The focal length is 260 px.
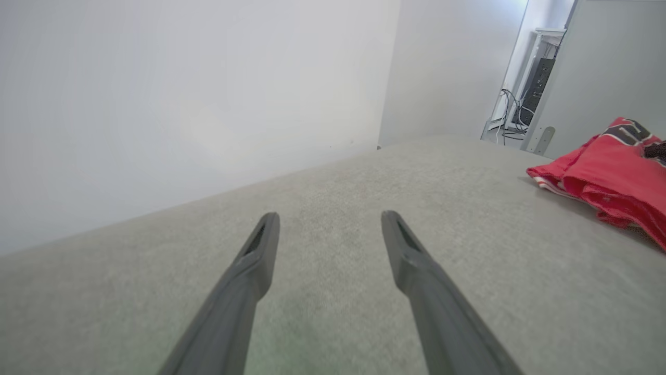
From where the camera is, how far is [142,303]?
142mm

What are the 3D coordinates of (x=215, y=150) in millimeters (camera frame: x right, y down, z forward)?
(-183, -44, 406)

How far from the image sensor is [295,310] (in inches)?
5.55

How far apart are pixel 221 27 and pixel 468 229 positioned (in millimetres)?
379

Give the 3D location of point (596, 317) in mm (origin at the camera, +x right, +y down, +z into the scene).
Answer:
(158, 84, 144)

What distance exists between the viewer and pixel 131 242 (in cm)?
19.0

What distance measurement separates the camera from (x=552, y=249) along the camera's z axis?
19.6 cm

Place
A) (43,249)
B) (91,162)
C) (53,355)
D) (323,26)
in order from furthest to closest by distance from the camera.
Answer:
(323,26), (91,162), (43,249), (53,355)

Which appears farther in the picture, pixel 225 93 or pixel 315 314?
pixel 225 93

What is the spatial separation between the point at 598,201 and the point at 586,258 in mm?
103

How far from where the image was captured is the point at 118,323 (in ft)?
0.430

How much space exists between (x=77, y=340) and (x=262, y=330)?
0.093 metres

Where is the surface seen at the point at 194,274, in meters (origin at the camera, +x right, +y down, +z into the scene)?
(-0.087, 0.061, 0.162)

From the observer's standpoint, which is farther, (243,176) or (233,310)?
(243,176)

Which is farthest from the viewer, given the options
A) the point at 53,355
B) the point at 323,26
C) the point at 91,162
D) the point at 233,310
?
the point at 323,26

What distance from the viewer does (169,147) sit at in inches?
14.27

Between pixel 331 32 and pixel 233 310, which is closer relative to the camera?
pixel 233 310

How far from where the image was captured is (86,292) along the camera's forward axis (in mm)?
148

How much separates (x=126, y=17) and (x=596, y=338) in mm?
478

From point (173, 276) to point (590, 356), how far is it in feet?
0.785

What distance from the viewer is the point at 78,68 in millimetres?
270

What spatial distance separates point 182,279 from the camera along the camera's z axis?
0.520ft

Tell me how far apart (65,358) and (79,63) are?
301mm
